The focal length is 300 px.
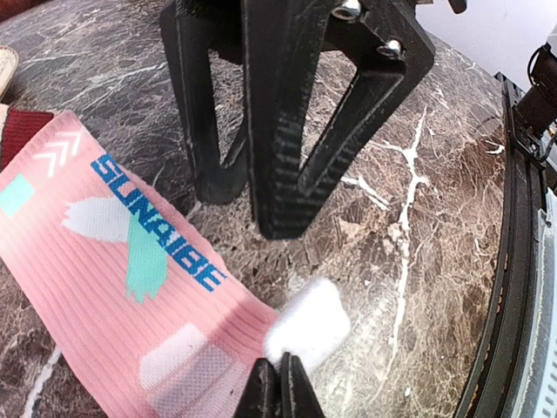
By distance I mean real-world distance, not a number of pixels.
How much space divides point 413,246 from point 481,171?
147mm

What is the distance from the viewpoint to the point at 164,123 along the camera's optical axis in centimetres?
20.3

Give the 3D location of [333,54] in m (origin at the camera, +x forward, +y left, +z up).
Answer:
(0.304, -0.071, 0.177)

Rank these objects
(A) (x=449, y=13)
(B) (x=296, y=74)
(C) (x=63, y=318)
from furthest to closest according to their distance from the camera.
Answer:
(A) (x=449, y=13)
(C) (x=63, y=318)
(B) (x=296, y=74)

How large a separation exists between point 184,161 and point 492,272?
0.809ft

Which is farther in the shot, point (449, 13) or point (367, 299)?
point (449, 13)

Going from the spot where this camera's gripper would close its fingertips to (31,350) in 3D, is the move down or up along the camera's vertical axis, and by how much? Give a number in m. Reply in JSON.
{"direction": "down", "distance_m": 0.022}

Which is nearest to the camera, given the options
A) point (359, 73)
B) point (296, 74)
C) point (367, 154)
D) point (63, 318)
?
point (296, 74)

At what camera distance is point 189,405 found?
0.352 feet

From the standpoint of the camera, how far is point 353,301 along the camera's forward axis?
0.161 metres

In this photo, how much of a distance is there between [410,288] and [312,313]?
10.6 centimetres

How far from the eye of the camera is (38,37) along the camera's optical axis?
9.72 inches

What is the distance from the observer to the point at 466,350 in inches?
6.06

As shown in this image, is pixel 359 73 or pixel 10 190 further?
pixel 10 190

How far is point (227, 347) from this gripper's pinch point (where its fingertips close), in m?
0.044

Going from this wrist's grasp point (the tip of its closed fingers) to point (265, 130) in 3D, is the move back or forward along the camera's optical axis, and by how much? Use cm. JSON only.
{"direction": "back", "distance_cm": 2.1}

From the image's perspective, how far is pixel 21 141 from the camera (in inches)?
6.22

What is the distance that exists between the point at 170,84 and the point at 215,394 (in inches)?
8.89

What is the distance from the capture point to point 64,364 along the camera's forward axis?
4.41 inches

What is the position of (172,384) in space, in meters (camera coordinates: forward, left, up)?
(0.111, 0.043, -0.076)

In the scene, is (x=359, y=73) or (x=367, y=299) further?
(x=367, y=299)

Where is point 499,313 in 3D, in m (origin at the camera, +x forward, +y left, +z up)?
(0.172, -0.174, -0.079)

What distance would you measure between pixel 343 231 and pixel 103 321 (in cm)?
14.5

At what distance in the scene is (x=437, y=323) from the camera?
0.161 metres

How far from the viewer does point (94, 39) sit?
0.252 metres

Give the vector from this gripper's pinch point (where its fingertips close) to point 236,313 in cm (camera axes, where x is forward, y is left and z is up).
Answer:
(4.5, 1.9, 0.3)

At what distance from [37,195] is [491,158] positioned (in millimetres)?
407
